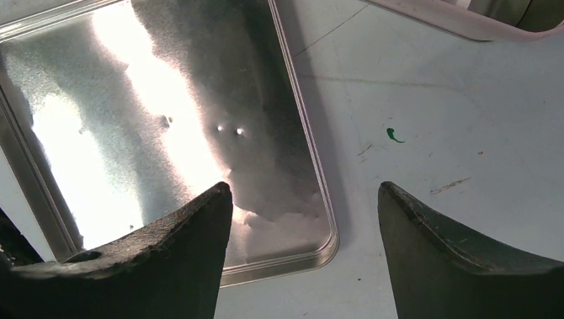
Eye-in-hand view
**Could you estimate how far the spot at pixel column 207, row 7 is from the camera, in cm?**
19.8cm

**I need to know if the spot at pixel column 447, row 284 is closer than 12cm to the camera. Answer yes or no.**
yes

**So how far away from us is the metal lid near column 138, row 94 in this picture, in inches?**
8.6in

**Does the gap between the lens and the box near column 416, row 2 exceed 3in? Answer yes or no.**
yes

